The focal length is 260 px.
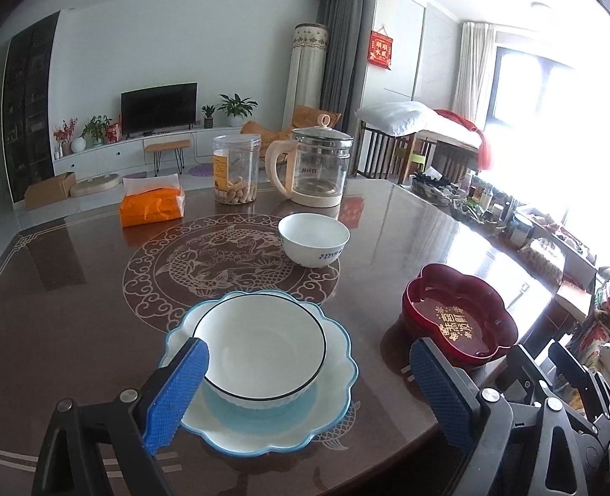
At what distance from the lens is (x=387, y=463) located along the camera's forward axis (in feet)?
0.57

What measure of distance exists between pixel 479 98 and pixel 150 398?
3716 mm

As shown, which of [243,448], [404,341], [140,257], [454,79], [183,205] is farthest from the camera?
[454,79]

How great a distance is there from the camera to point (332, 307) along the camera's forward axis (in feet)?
1.15

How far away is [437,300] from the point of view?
1.153ft

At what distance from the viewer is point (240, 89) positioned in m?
2.51

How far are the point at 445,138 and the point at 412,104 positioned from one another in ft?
1.50

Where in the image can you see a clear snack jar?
[236, 167]

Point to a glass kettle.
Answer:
(317, 166)

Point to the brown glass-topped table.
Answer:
(71, 293)

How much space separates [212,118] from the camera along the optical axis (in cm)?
256.5

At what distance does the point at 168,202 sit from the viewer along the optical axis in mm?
496

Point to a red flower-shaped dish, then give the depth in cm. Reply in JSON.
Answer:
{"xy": [459, 316], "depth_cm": 32.3}

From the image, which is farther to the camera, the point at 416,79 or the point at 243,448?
the point at 416,79

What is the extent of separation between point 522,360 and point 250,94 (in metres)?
3.17

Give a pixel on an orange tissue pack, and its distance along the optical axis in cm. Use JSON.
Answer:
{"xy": [151, 205], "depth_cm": 48.1}

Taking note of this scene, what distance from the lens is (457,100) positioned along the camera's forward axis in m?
2.60

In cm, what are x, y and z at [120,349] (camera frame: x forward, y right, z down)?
(23.9, -22.3, 11.7)

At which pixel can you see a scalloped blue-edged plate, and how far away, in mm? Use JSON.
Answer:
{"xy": [334, 399], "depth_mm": 195}

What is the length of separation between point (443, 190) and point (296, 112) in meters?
2.00

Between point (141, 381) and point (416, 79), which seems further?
point (416, 79)

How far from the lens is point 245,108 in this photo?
2.60 metres

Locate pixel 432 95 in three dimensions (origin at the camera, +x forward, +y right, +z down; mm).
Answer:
(2623, 1591, -1965)
